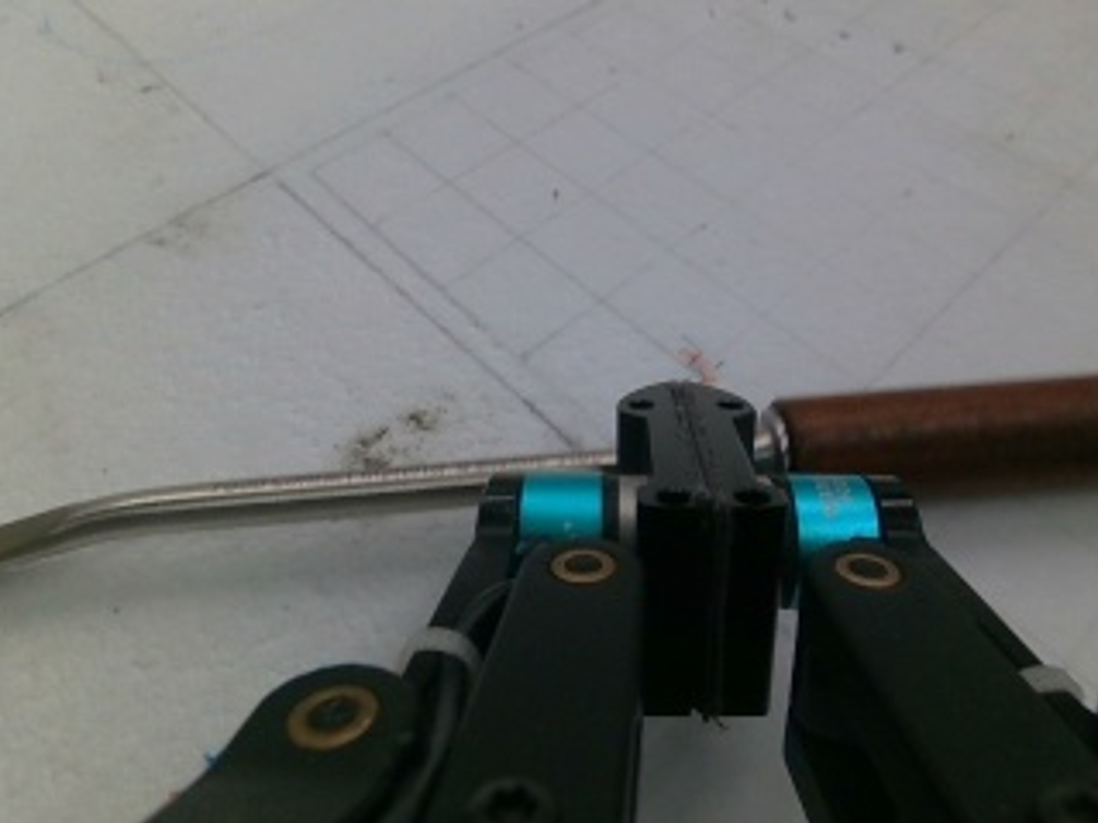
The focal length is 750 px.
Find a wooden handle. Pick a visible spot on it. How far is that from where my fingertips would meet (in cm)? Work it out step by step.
Where the fingertips would meet: pixel (669, 462), depth ≈ 11.4 cm
Wooden handle: pixel (1027, 432), depth ≈ 11.8 cm
Forward = object depth − fingertip depth = 11.8 − 11.4 = 0.4 cm
Right of the fingertips ≈ 5.7 cm
Down from the fingertips ≈ -0.4 cm
Distance = √(forward² + right² + down²) = √(0.4² + 5.7² + (-0.4)²) = 5.7 cm
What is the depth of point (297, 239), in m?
0.150
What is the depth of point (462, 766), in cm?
4.9
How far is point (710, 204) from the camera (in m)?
0.158
